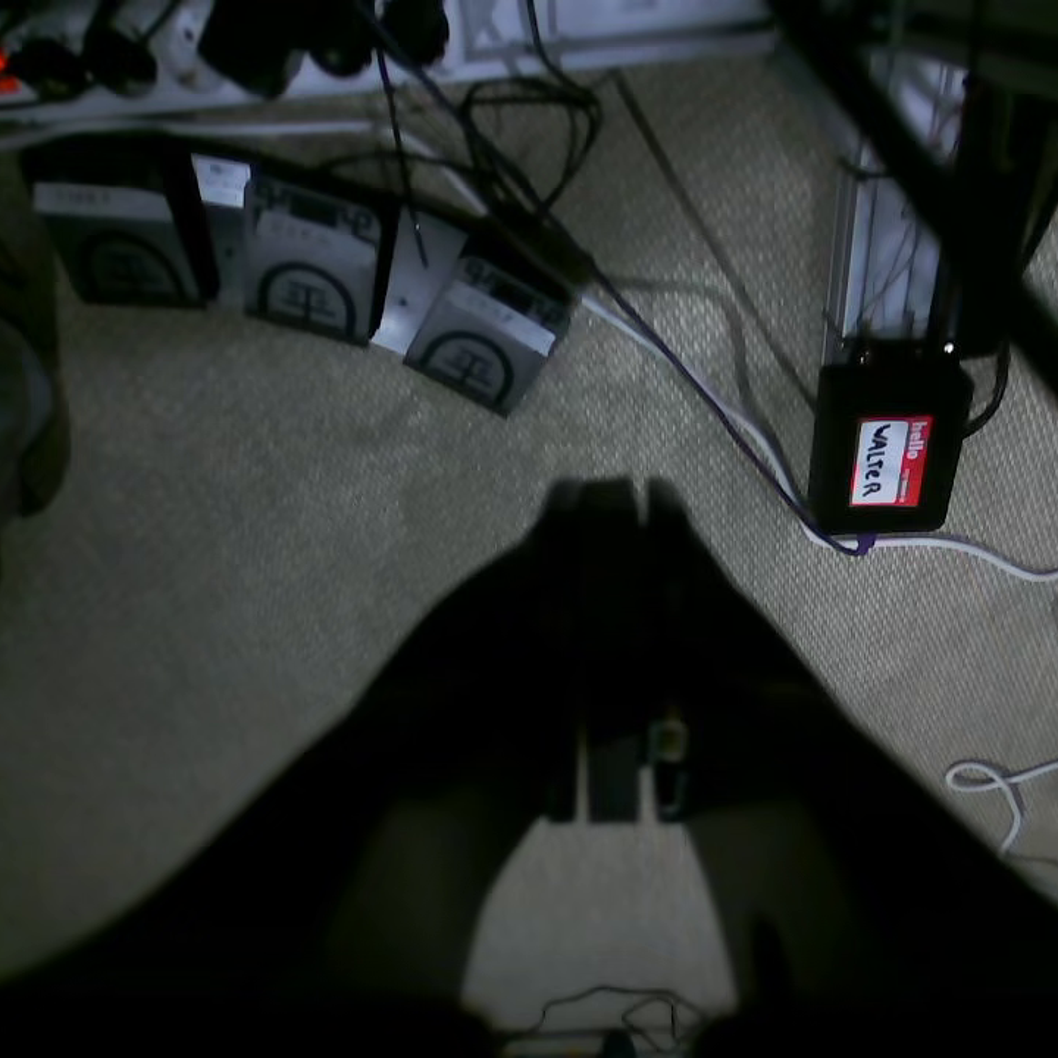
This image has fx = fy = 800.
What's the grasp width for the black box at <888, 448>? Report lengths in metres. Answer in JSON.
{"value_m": 0.106}
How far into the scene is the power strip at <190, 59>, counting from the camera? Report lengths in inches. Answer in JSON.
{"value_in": 17.2}
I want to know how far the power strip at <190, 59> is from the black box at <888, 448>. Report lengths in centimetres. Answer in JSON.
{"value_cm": 50.5}
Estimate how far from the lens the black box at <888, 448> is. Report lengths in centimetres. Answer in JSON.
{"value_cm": 59.1}
